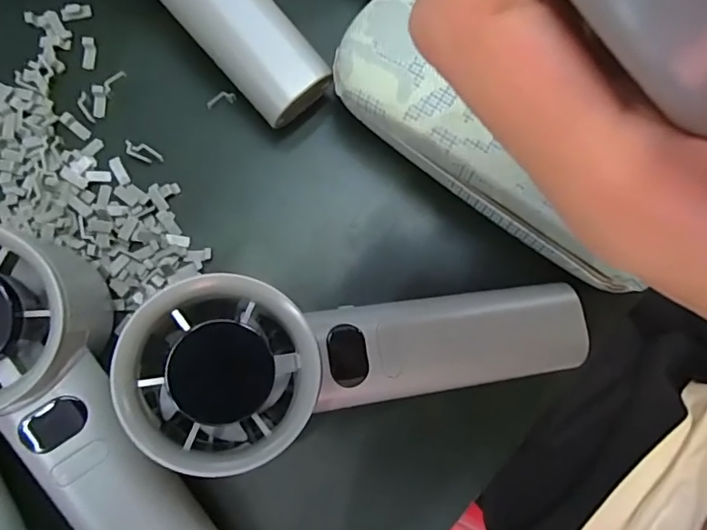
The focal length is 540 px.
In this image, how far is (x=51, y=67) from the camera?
0.234m

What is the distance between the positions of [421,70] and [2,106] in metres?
0.171

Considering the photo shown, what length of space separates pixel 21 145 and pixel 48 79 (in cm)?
3.1

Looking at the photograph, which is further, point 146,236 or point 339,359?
point 146,236

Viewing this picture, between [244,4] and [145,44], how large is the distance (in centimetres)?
5.3

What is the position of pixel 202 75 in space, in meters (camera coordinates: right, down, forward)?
(-0.064, -0.080, 0.238)

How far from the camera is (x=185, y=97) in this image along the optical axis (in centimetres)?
23.6

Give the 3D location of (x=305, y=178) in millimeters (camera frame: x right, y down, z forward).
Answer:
(-20, -37, 236)

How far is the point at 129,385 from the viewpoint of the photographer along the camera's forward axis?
149 mm

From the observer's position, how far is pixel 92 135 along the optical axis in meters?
0.231

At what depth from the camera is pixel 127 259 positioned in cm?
21.8

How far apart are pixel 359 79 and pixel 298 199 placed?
0.184ft

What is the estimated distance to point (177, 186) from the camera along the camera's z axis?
0.227 metres

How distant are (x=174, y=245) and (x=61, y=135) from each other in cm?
6.6

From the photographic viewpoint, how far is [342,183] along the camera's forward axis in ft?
0.769

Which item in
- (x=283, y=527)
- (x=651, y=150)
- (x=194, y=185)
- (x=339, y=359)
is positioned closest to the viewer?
(x=651, y=150)

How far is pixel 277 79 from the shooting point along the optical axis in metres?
0.216

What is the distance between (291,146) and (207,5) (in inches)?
2.40

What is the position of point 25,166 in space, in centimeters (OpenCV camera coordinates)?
(-13.1, -3.9, 22.3)

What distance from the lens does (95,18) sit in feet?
0.790

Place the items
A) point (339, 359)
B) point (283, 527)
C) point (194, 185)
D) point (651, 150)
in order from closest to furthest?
point (651, 150), point (339, 359), point (283, 527), point (194, 185)

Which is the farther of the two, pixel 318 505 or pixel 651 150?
pixel 318 505
